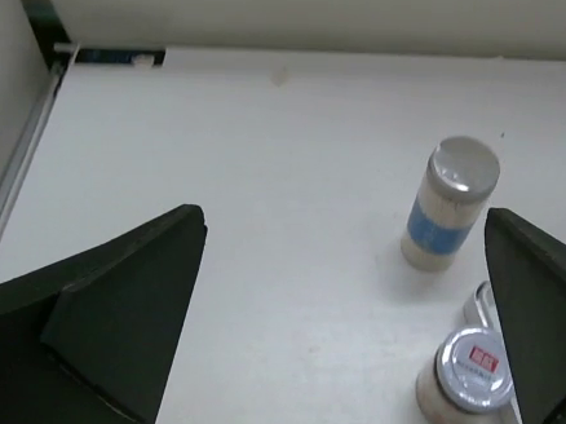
1. Can you tell how far the tall jar is from the camera? No need to be exact.
423 millimeters
2. Looking down from my wrist, is the tall jar off to my left? Return a boolean.
False
